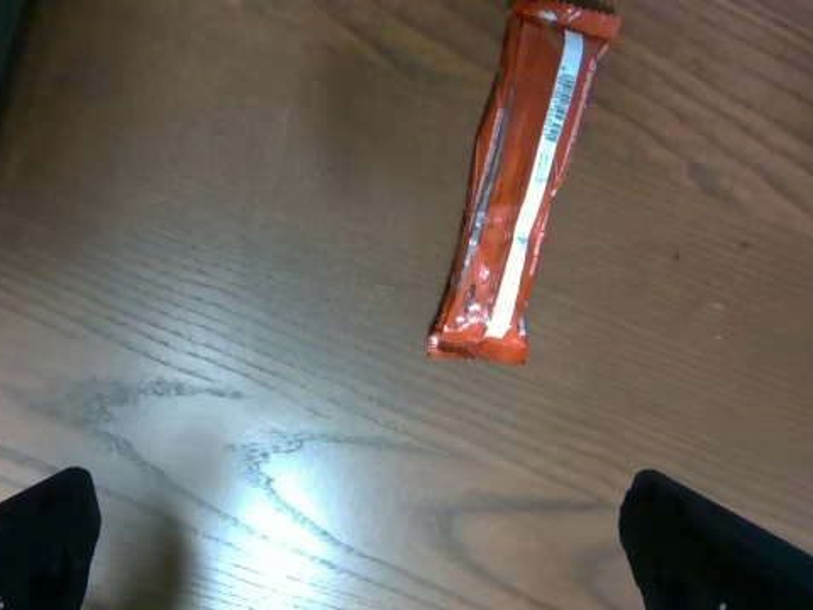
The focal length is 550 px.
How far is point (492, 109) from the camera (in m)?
0.26
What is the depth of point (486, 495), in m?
0.31
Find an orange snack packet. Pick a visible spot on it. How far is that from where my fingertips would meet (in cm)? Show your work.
Where the fingertips would meet: pixel (352, 501), depth ~ 9.5 cm
Orange snack packet: pixel (559, 36), depth ~ 25.3 cm
Ahead = object depth - fingertip depth = 25.3 - 9.5 = 15.8 cm
Right of the fingertips ~ 9.4 cm
Down from the fingertips ~ -15.9 cm
Straight-line distance = sqrt(ahead**2 + right**2 + down**2) = sqrt(15.8**2 + 9.4**2 + (-15.9)**2) = 24.3 cm
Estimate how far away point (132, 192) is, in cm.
26.9
